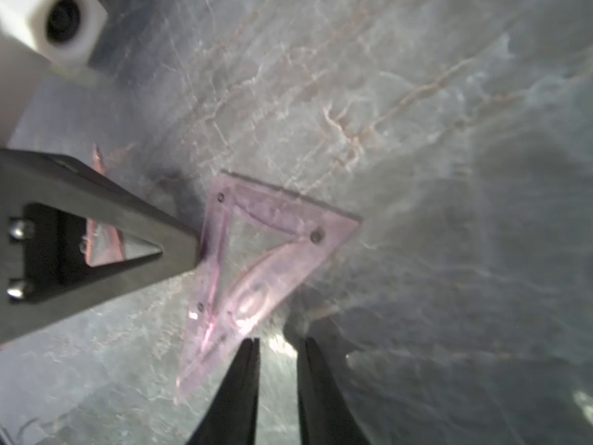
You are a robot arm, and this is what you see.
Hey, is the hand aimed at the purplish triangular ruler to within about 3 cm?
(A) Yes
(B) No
(B) No
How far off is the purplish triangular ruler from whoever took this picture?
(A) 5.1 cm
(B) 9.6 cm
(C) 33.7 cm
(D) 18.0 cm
(B) 9.6 cm
